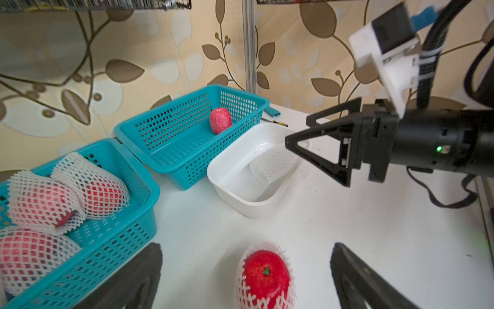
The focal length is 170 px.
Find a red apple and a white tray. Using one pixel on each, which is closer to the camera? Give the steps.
Red apple: at (220, 118), depth ≈ 51.7 cm
White tray: at (235, 175), depth ≈ 42.9 cm
Compare the depths: 42.9 < 51.7
Answer: white tray
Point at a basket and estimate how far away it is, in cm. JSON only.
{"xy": [168, 136], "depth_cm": 53.1}
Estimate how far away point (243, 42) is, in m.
0.690
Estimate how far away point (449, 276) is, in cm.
25.7
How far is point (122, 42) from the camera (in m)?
0.401
